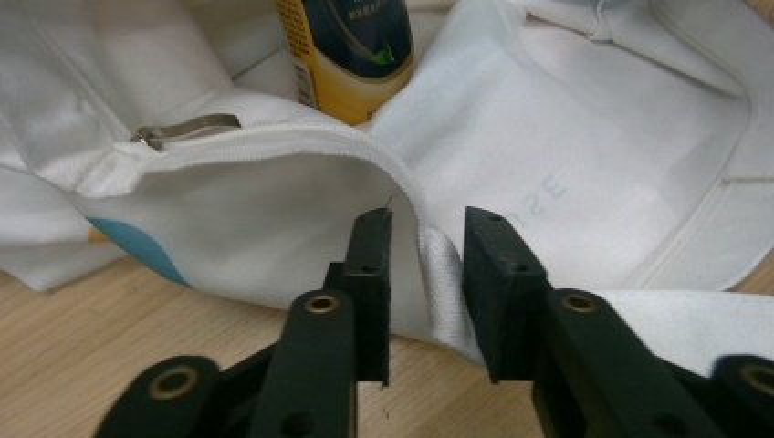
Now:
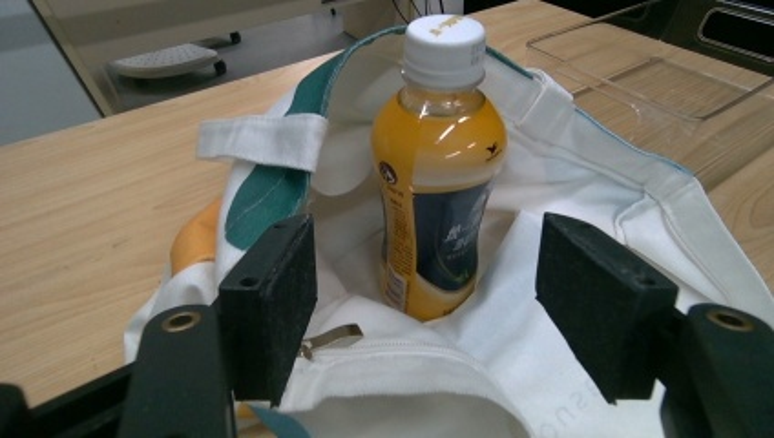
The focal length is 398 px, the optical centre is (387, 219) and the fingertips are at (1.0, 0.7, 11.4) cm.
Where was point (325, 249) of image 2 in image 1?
[230, 56]
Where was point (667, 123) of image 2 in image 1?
out of view
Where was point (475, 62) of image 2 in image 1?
out of view
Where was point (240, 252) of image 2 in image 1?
out of view
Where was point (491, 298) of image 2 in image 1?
[419, 79]
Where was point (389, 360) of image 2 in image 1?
[252, 136]
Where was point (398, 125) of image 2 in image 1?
out of view
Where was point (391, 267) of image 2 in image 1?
[291, 52]
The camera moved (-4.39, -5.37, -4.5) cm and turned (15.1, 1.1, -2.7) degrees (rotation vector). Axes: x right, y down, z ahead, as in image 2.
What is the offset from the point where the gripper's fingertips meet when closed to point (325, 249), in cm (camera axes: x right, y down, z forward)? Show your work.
Same point in image 1: (230, 56)
Lens distortion: small
With the camera's turn undone = (230, 56) rotated by (-15.1, -1.1, 2.7) degrees = (237, 161)
Parallax in x = 237 − 325 = -88 px
Pixels from centre = 237 − 387 = -150 px
Depth = (focal length × move right − pixels from centre × move ahead) ÷ parallax = (398 × (-4.39) − (-150) × (-4.5)) ÷ (-88) = (-1747.22 − 675) ÷ (-88) = -2422.22 ÷ (-88) = 27.5 cm
Right of the camera = (x − centre x) × depth ÷ focal length = (325 − 387) × 27.5 ÷ 398 = -4.3 cm
Down from the camera = (y − centre y) × depth ÷ focal length = (249 − 219) × 27.5 ÷ 398 = 2.1 cm
Offset = (right, down, depth) − fingertips = (-4.3, 2.1, 27.5) − (1.0, 0.7, 11.4) = (-5.3, 1.4, 16.1) cm
Between the fingers? no
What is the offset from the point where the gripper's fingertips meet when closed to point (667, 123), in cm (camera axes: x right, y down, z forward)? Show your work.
Same point in image 1: out of view, so can't triangulate
Depth ≈ 27.3 cm
Right of the camera ≈ 19.4 cm
Down from the camera ≈ -6.7 cm
Offset = (right, down, depth) − fingertips = (19.4, -6.7, 27.3) − (1.0, 0.7, 11.4) = (18.4, -7.4, 15.9) cm
Between the fingers? no
